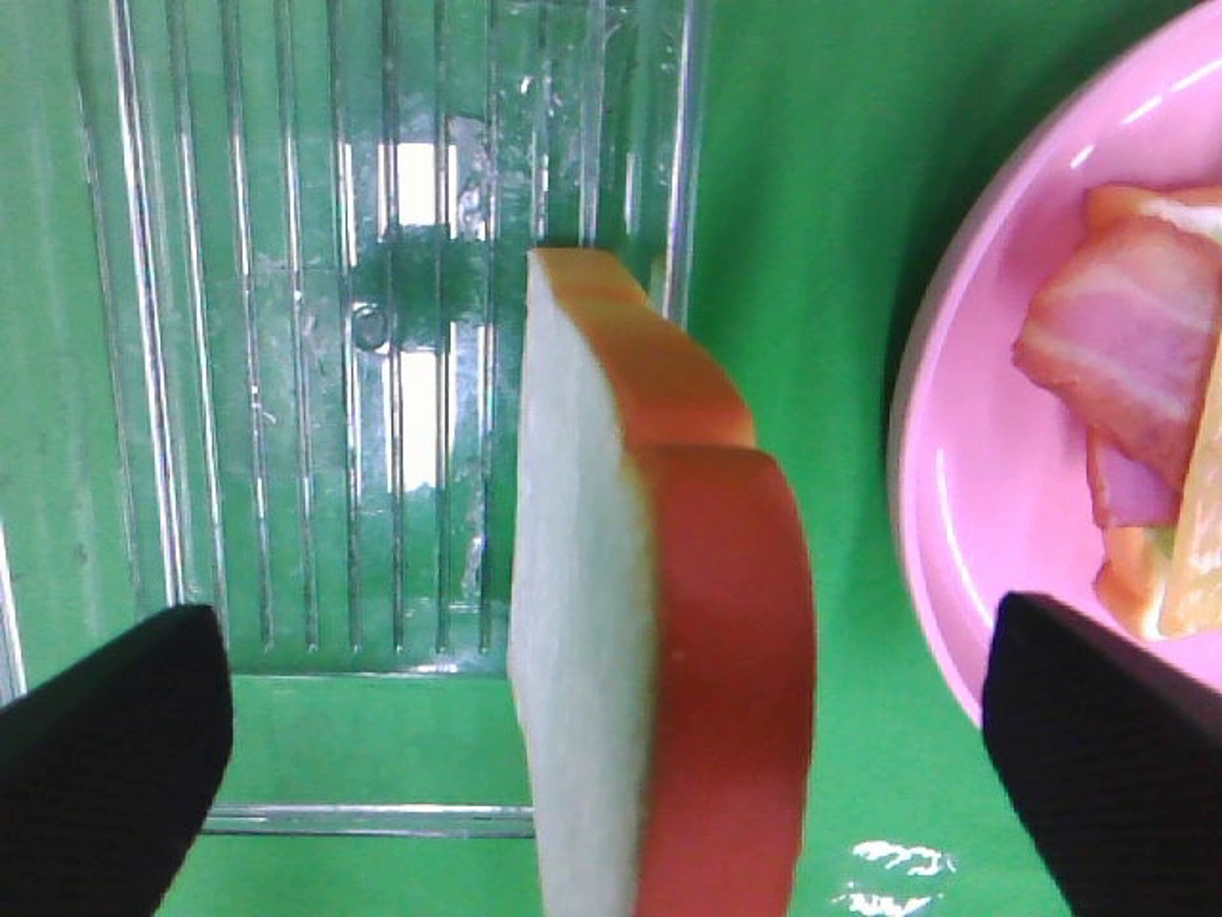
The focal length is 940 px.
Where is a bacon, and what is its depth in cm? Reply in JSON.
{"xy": [1117, 339], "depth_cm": 20.0}
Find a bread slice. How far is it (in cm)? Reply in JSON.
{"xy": [663, 625], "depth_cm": 10.0}
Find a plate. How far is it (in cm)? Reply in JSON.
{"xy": [986, 457], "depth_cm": 23.0}
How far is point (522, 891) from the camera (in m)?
0.27
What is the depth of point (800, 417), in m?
0.23
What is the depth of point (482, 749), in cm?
25.7
